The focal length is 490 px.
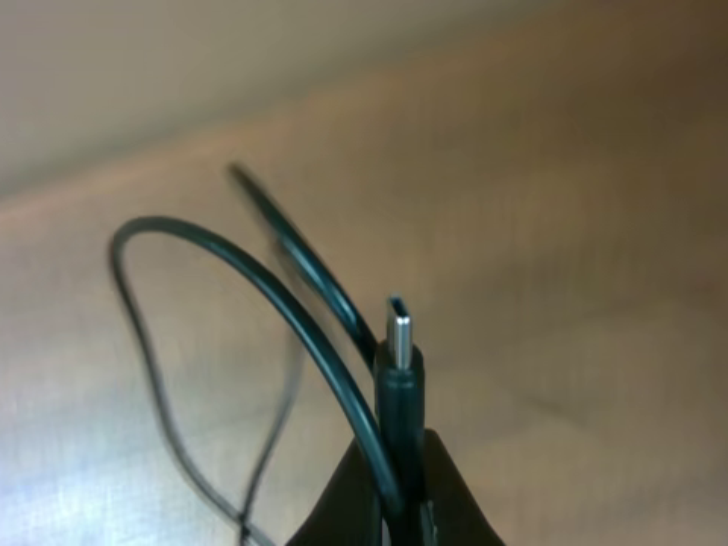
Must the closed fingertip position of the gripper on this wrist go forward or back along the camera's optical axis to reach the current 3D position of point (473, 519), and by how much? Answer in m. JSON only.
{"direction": "back", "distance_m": 0.035}

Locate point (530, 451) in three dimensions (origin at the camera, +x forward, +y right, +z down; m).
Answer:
(0.267, 0.093, 0.099)

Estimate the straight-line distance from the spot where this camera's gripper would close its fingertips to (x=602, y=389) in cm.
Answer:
22.3

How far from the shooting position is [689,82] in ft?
1.121

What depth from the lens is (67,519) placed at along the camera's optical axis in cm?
30.4

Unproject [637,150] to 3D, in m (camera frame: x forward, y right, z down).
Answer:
(0.328, 0.191, -0.085)

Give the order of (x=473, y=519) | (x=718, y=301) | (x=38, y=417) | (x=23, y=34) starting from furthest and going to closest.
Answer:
(x=38, y=417), (x=23, y=34), (x=718, y=301), (x=473, y=519)

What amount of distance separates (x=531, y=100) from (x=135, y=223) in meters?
0.313

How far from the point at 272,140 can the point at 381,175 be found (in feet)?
0.317

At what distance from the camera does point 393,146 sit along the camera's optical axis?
36.8 cm

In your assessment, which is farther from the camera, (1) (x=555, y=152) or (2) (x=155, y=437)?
(1) (x=555, y=152)

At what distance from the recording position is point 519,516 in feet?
0.839

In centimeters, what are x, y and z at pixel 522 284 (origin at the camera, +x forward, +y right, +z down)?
(30.6, 10.1, 0.7)

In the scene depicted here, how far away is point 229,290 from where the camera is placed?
0.345 metres

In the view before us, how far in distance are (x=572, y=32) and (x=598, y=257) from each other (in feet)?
0.652

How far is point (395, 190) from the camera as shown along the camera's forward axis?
1.156 ft

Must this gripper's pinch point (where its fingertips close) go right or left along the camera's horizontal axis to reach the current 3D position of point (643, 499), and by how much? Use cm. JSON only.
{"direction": "right", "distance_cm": 14.0}

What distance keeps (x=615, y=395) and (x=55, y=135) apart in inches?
16.61

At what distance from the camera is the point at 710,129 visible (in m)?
0.323

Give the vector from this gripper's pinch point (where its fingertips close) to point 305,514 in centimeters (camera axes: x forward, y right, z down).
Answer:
(18.3, -3.9, 10.1)

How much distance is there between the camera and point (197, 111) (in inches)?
15.33

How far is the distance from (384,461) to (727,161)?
0.355 metres

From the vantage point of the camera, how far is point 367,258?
334 millimetres

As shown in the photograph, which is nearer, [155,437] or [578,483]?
[578,483]

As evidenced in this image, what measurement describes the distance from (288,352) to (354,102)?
0.672 feet

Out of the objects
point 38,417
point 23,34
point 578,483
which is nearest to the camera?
point 578,483
